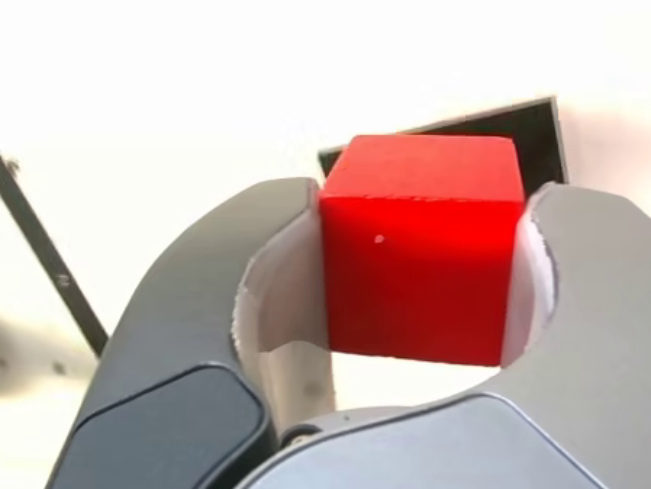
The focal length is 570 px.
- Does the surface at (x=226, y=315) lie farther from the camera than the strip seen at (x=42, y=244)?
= No.
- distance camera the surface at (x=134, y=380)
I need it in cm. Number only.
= 7.4
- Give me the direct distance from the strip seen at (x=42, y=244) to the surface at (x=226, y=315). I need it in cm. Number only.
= 28.5
